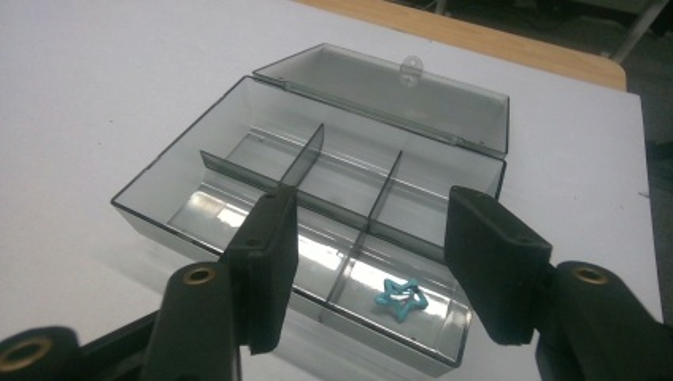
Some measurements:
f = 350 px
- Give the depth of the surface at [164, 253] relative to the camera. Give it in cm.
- ~20.9 centimeters
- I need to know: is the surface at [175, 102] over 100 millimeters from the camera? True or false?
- True
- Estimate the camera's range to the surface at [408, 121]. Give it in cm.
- ~21.9 centimeters
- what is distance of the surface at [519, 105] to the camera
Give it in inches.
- ~11.9 inches
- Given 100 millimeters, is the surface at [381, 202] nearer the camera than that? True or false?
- False
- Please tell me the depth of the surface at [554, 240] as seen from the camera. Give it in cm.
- ~22.3 centimeters
